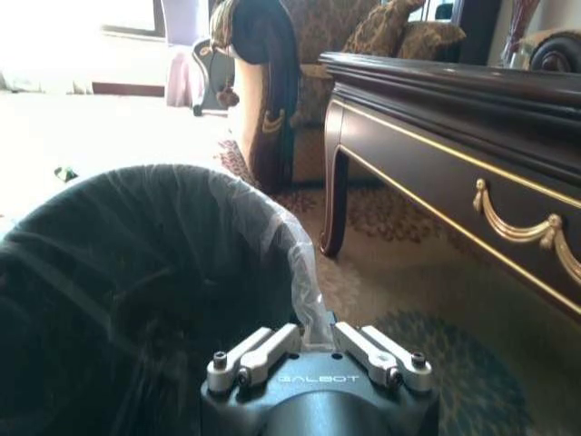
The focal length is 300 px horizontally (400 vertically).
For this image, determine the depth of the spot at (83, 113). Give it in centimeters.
242.5 cm

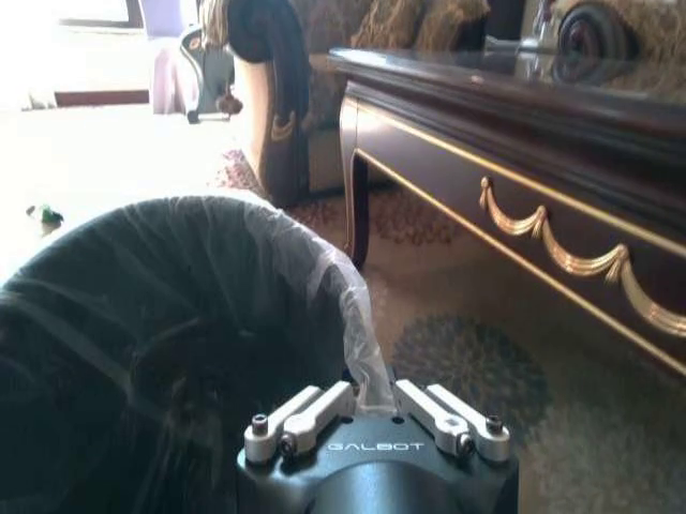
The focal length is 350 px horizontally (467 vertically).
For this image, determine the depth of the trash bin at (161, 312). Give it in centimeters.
23.5 cm

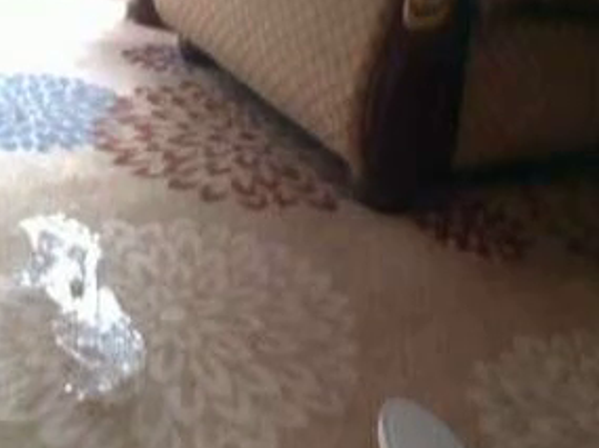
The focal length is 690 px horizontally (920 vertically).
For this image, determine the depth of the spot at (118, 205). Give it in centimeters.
101.9 cm

